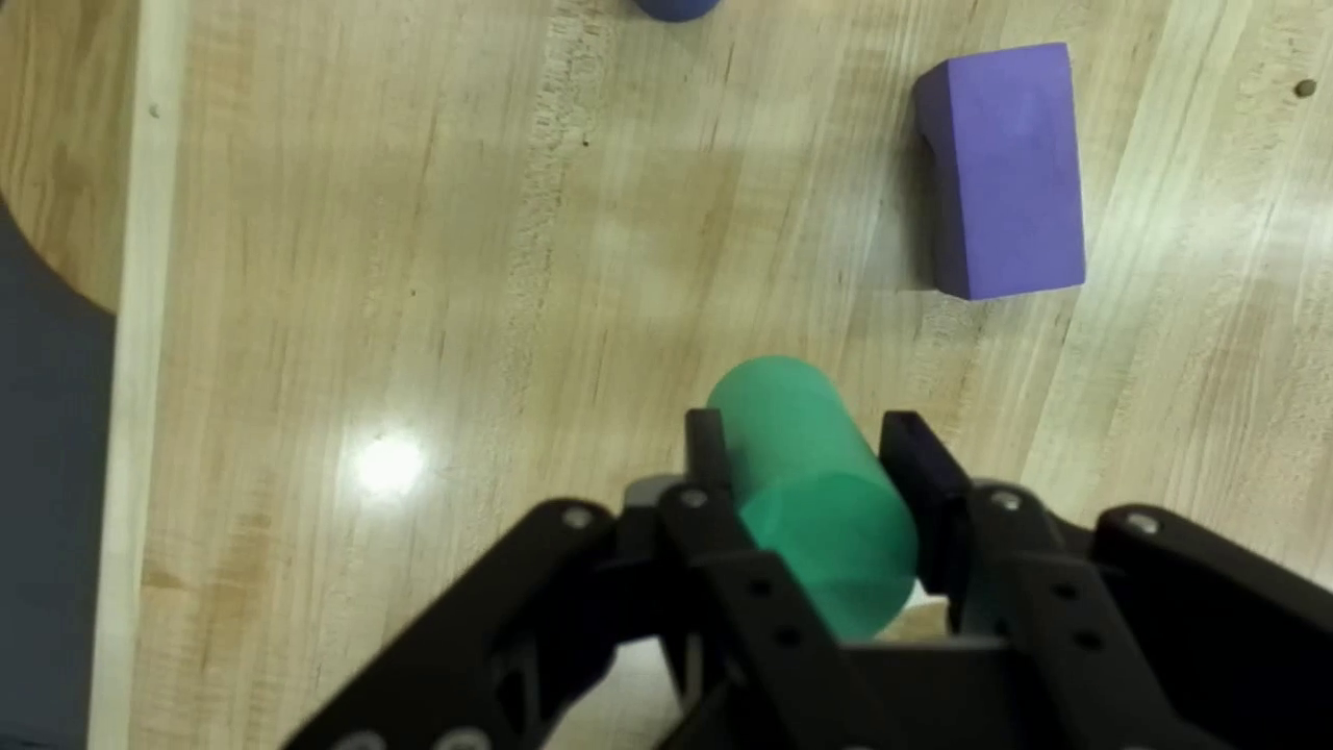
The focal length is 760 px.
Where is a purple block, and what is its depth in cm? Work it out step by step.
Position in the image: (997, 95)
Edge pixels: (989, 53), (1017, 293)
Span in the image = √((1017 - 989)² + (293 - 53)²) = 242 px
Actual span ≈ 7.6 cm
Distance = focal length · actual span / span in the image = 760 · 7.6 / 242 = 23.9 cm
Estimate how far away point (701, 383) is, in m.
0.301
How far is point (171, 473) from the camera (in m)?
0.320
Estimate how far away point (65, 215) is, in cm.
62.7
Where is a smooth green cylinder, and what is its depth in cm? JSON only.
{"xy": [826, 514], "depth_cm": 13.8}
